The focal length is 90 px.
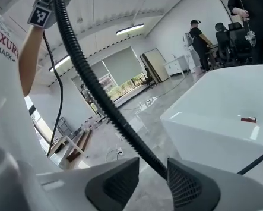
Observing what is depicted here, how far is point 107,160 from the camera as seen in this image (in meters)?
1.402

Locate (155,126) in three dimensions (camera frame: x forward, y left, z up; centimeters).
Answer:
(147.5, -41.3, -35.9)

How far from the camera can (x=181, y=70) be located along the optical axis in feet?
11.161

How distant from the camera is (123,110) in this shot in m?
3.854

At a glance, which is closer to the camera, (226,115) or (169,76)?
(226,115)

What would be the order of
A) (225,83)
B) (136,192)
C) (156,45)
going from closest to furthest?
(225,83) < (136,192) < (156,45)

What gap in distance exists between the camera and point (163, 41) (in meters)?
3.723

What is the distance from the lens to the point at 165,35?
3.420 m

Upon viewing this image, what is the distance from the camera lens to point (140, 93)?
4.939 meters

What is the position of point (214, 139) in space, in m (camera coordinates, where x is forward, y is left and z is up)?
(0.186, -0.250, -0.103)

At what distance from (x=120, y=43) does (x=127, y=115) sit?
3.888 metres

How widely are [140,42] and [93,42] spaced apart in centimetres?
266.5

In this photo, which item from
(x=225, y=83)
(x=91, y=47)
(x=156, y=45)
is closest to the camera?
(x=225, y=83)

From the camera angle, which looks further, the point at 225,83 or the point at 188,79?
the point at 188,79

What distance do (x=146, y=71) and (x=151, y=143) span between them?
13.387 feet

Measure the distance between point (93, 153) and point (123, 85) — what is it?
12.392 ft

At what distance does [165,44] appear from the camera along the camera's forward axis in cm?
372.9

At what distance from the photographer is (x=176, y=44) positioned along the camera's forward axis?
3.232 meters

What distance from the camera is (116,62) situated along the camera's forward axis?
15.358 feet

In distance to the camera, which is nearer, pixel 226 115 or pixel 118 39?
pixel 226 115

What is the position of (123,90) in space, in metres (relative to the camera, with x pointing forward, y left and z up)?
(5.050, 0.433, 0.819)

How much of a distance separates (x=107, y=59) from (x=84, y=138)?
389.0 cm

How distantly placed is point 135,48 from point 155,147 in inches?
202.64
